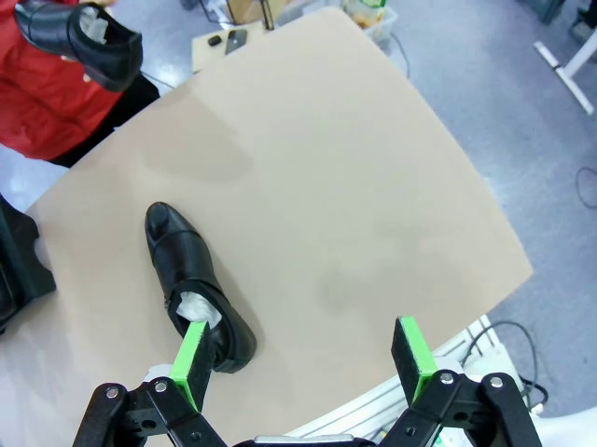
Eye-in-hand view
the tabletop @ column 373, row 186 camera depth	48.9 centimetres
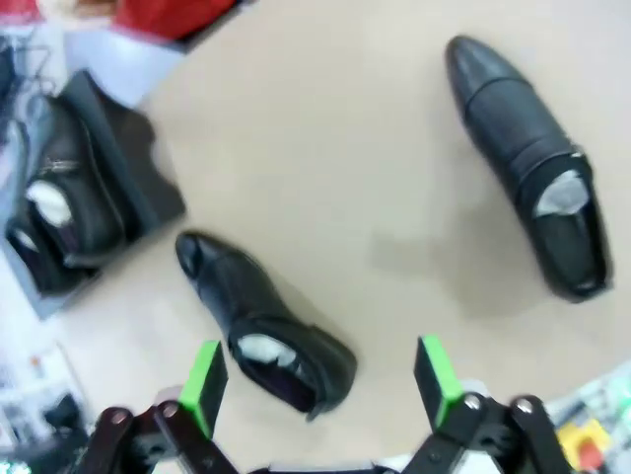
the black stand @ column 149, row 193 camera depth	40.7 centimetres
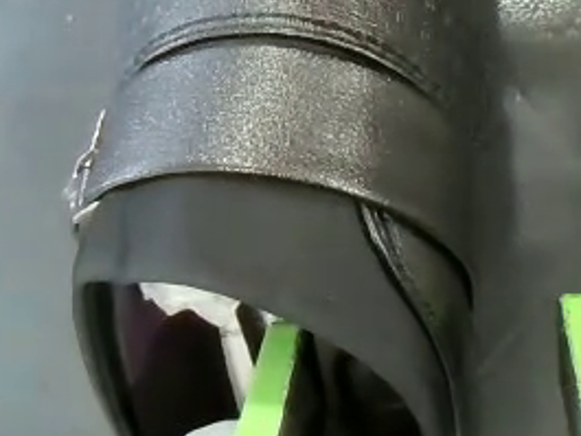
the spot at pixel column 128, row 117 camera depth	13.1 centimetres
